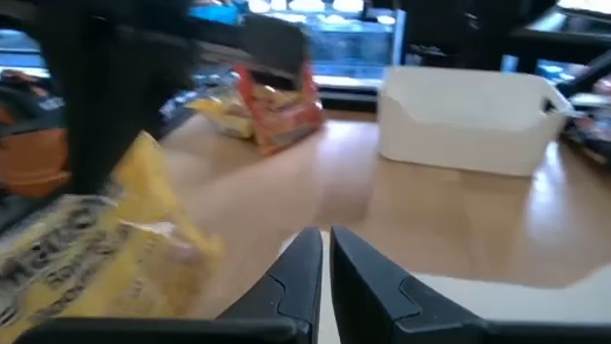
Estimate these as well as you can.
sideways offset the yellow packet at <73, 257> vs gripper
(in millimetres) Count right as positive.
-120
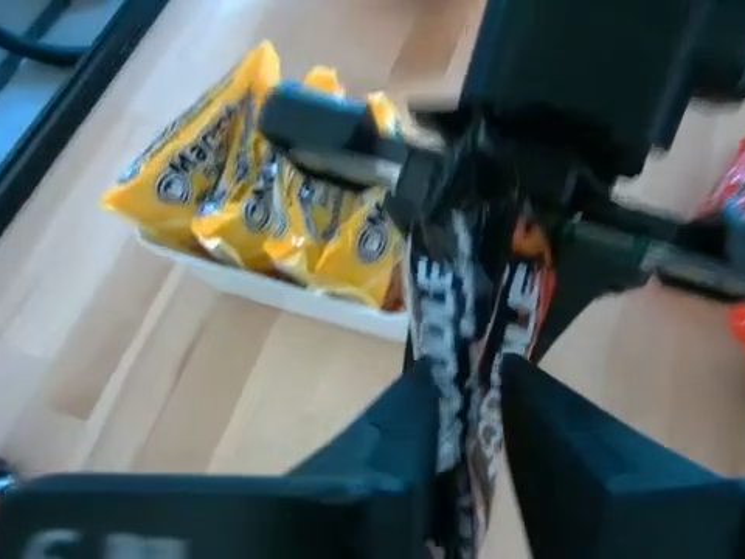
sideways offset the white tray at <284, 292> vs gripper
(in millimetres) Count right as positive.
-95
